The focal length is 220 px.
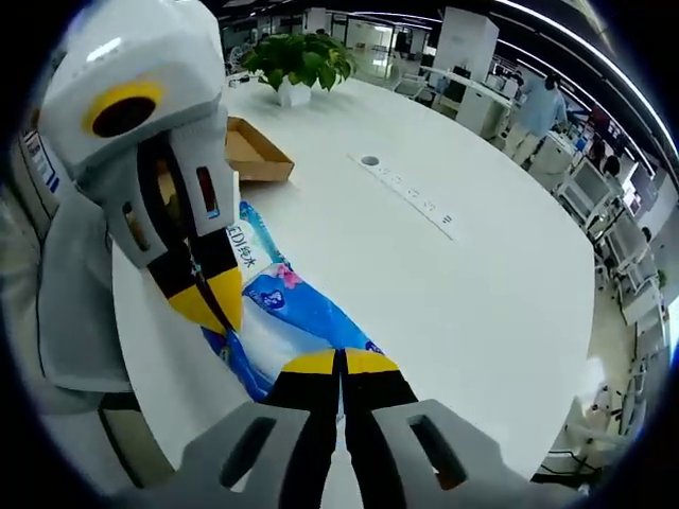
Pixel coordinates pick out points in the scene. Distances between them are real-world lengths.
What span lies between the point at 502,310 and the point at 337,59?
2.605ft

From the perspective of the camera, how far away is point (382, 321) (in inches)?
10.62

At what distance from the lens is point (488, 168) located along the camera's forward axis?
0.529 meters

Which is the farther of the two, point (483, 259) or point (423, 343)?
point (483, 259)

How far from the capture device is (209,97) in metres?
0.062

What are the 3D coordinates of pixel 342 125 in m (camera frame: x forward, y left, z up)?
(0.571, -0.004, 0.358)

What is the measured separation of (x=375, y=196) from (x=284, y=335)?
325 millimetres

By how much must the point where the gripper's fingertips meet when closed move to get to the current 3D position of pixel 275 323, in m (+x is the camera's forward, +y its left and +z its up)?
(0.005, 0.053, 0.009)

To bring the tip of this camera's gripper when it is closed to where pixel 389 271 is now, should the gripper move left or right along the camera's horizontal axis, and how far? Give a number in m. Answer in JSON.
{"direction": "right", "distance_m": 0.058}

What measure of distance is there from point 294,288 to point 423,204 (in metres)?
0.329

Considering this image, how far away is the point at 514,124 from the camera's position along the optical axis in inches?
63.11

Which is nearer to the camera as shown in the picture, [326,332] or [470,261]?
[326,332]

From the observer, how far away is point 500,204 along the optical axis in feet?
1.422

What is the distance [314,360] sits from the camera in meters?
0.090

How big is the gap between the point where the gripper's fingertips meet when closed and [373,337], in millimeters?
143

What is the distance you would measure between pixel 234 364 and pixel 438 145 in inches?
26.66

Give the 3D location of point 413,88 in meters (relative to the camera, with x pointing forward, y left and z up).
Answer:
(2.133, -0.897, 2.008)

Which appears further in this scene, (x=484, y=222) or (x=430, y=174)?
(x=430, y=174)

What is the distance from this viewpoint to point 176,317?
0.243 metres

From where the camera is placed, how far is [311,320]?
0.138 m

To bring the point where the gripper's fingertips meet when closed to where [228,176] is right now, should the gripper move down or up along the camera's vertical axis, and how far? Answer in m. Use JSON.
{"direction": "up", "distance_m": 0.092}

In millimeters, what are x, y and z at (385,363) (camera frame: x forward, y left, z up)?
(85, -19, -48)

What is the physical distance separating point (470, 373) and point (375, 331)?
5.92 inches

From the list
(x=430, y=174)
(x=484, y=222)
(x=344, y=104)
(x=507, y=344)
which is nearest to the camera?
(x=507, y=344)

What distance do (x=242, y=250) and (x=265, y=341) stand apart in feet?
0.559

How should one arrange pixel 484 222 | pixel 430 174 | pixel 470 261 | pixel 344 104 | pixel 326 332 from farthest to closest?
pixel 344 104, pixel 430 174, pixel 484 222, pixel 470 261, pixel 326 332

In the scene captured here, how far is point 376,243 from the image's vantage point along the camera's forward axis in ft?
1.110
